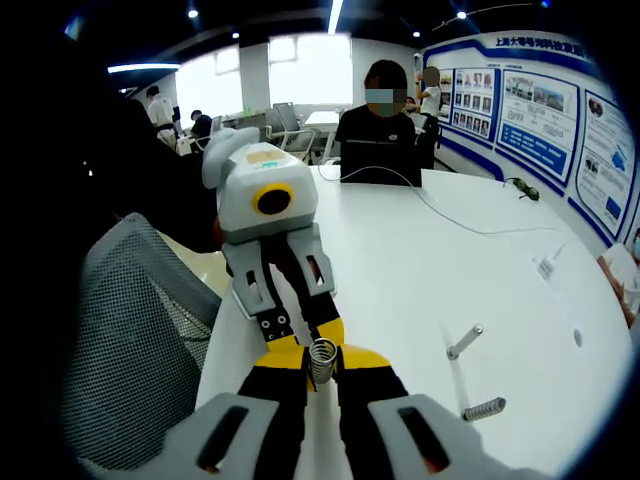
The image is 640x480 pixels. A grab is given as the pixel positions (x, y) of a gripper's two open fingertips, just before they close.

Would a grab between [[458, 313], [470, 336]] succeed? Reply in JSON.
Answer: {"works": false, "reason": "finger_hits_object"}

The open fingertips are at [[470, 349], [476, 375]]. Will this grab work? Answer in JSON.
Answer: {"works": false, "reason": "finger_hits_object"}

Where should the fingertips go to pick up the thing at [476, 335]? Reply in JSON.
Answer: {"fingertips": [[459, 327], [468, 360]]}

